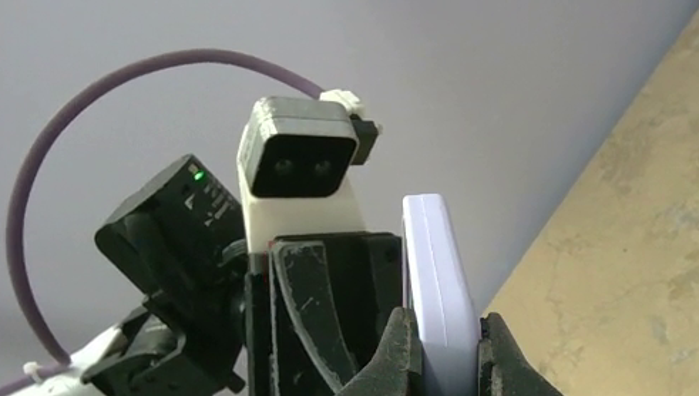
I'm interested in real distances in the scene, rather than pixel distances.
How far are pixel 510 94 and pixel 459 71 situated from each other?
0.07m

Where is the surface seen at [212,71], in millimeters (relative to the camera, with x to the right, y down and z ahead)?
(-142, -133, 716)

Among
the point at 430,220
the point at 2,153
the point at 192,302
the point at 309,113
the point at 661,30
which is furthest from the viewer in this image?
the point at 661,30

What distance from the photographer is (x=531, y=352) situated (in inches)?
23.71

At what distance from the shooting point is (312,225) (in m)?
0.30

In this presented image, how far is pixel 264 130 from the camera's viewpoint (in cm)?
27.2

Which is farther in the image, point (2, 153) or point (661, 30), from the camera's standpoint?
point (661, 30)

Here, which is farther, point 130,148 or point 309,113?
point 130,148

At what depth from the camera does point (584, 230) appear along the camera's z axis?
0.66 meters

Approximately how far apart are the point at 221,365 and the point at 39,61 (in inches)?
18.41

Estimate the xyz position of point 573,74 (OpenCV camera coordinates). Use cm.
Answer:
(28.0, -15.5, 75.6)

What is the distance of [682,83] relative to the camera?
0.66 m

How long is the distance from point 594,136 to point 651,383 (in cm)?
41.0

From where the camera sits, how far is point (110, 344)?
406 mm

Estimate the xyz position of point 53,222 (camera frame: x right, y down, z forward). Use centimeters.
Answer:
(-30.7, 2.9, 71.4)

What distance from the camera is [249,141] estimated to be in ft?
0.94

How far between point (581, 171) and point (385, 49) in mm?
292

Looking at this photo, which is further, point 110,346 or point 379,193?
point 379,193

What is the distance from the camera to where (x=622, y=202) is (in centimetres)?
62.0

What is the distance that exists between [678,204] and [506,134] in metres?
0.26

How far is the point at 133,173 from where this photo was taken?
71.6 cm

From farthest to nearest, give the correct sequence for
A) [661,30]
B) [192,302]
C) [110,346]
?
[661,30], [110,346], [192,302]

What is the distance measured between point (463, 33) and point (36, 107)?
0.46 m
